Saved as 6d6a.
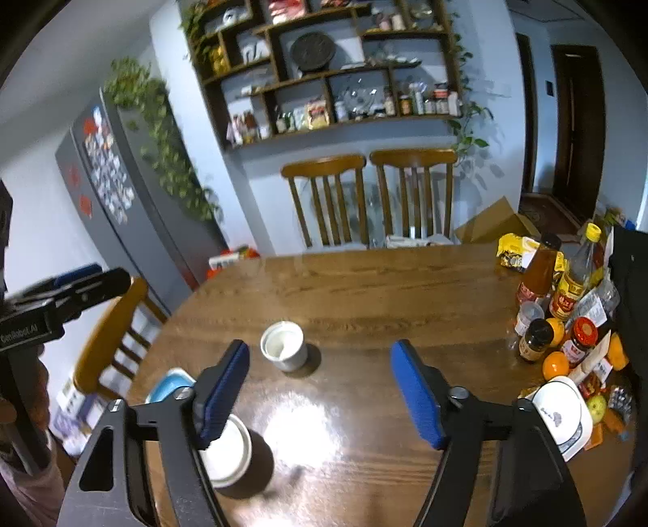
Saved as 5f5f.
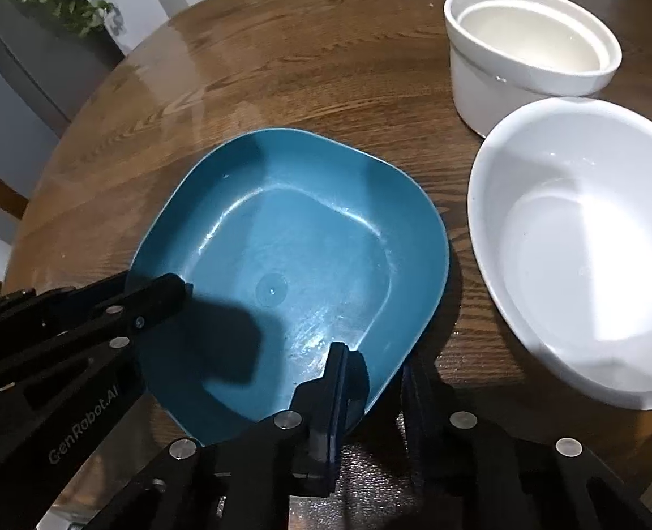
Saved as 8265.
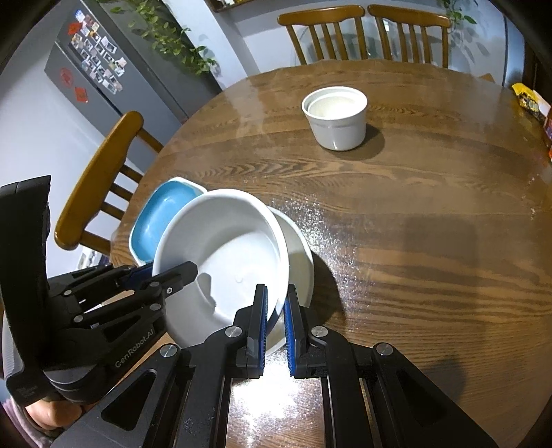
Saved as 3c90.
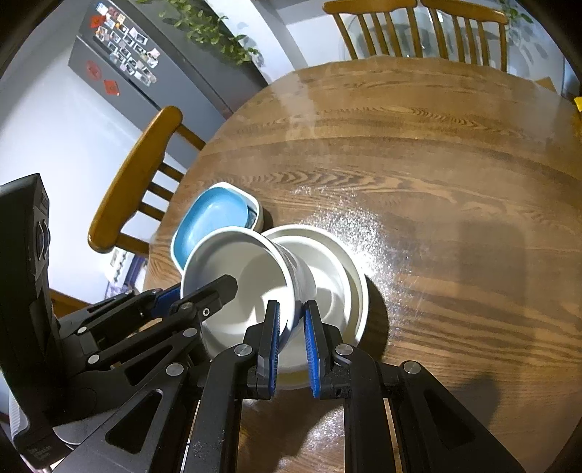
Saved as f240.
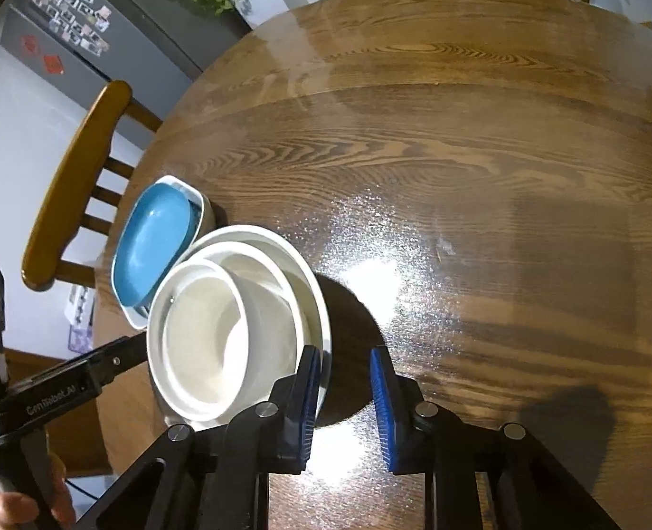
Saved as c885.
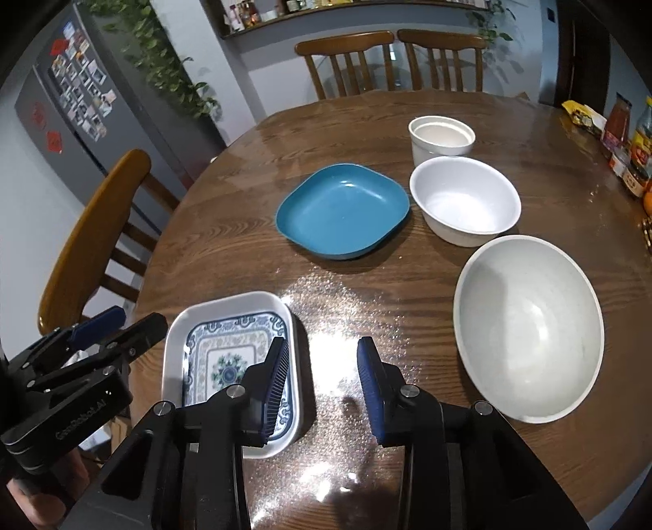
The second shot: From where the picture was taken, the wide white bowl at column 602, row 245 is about 12 cm away.
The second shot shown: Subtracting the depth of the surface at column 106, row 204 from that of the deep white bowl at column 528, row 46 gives -9 cm.
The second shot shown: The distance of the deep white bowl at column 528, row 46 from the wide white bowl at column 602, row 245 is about 11 cm.
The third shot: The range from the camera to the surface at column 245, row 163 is 31 cm.
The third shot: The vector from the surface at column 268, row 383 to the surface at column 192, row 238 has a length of 15 cm.
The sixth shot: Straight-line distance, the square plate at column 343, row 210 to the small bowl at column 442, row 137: 17 cm.
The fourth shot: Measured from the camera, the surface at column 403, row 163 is 24 cm away.
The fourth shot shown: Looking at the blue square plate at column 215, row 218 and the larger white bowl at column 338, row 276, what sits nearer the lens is the larger white bowl.
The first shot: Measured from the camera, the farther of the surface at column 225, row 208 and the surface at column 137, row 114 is the surface at column 225, row 208.
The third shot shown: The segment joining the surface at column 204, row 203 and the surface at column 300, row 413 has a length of 20 cm.
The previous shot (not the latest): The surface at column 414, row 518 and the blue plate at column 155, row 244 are 33 cm apart.
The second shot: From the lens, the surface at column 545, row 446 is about 6 cm away.
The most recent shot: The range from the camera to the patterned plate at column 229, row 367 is 21 cm.
